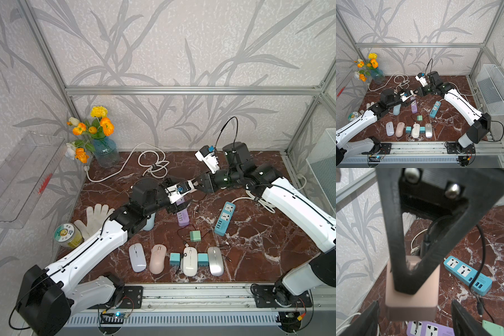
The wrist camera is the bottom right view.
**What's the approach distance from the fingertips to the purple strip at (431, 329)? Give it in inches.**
about 3.4 inches

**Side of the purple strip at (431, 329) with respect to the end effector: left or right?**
right

